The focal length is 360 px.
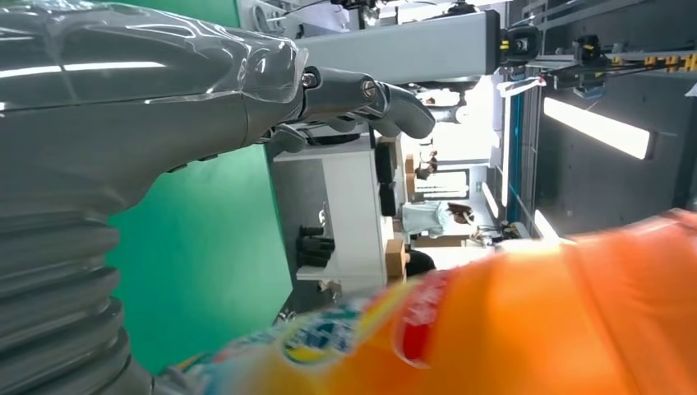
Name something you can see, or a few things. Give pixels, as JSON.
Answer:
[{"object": "bottle", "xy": [535, 320]}]

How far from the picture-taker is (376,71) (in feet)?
4.486
